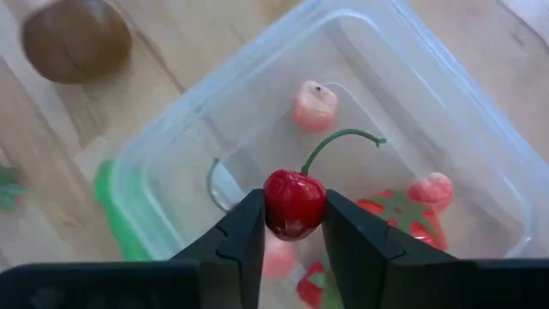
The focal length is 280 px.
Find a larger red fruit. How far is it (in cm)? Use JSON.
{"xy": [294, 191], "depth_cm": 9.5}
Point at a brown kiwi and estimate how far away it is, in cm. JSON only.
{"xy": [77, 38], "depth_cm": 17.6}
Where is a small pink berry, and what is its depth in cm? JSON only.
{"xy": [315, 99], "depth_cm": 18.9}
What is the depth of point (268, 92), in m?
0.20
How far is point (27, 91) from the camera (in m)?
0.22
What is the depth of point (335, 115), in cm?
19.8
